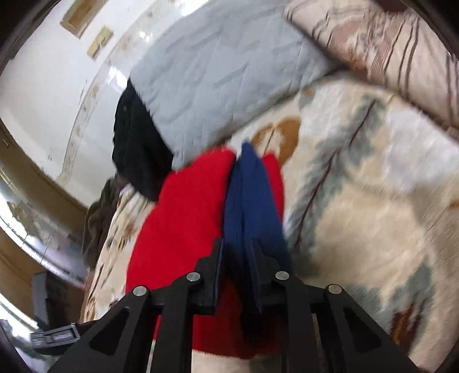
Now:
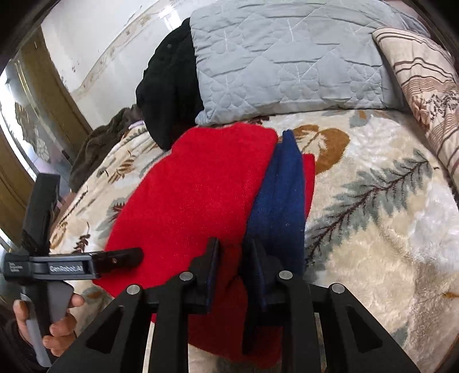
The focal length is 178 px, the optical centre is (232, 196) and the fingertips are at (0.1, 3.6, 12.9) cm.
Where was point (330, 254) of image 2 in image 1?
[316, 228]
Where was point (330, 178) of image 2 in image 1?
[295, 162]
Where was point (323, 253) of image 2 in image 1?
[309, 231]
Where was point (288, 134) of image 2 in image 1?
[245, 144]
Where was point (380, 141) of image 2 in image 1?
[330, 106]
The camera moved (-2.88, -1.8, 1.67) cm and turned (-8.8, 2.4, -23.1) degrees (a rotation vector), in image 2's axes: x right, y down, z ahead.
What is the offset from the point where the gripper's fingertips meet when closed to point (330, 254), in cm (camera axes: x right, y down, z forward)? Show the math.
Match in image 1: (316, 228)
Lens distortion: too large to triangulate
Estimated depth ≈ 12.7 cm
Right of the camera ≈ 8.2 cm
Down from the camera ≈ 4.8 cm
Offset = (right, down, depth) - fingertips = (8.2, 4.8, 12.7) - (0.1, 3.6, 12.9) = (8.1, 1.2, -0.2) cm
Between the fingers? no
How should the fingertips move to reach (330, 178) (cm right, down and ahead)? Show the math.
Match in image 1: (295, 162)
Lens distortion: too large to triangulate
Estimated depth ≈ 17.7 cm
Right of the camera ≈ 11.0 cm
Down from the camera ≈ -2.0 cm
Offset = (right, down, depth) - fingertips = (11.0, -2.0, 17.7) - (0.1, 3.6, 12.9) = (10.9, -5.6, 4.8) cm
Between the fingers? no
